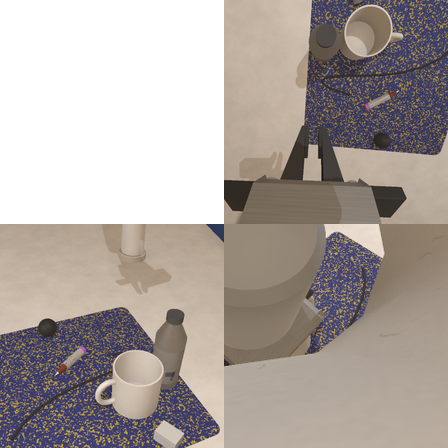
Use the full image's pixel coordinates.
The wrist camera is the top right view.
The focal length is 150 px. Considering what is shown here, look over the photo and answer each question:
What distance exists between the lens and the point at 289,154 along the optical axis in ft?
1.445

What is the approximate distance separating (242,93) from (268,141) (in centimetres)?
15.6

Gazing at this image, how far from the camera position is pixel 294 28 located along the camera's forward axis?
0.353 meters

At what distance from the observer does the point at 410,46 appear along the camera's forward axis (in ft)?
1.309

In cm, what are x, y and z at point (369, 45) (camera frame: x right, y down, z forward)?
(7.4, -16.1, 38.2)

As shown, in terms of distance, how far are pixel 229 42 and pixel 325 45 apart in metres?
0.289

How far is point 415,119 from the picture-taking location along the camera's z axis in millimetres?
453

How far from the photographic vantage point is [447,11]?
38.9 centimetres

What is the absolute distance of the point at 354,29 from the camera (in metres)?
0.368

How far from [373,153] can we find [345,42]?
0.323 m

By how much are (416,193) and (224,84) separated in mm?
659

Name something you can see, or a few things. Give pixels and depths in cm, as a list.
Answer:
- mug (367,32): 37.4 cm
- marker (379,100): 40.9 cm
- ball (382,140): 41.5 cm
- bottle (325,41): 21.9 cm

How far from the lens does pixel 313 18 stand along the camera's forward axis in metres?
0.354

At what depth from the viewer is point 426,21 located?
1.274 ft

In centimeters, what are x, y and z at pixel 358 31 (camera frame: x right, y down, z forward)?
(4.9, -19.0, 37.1)
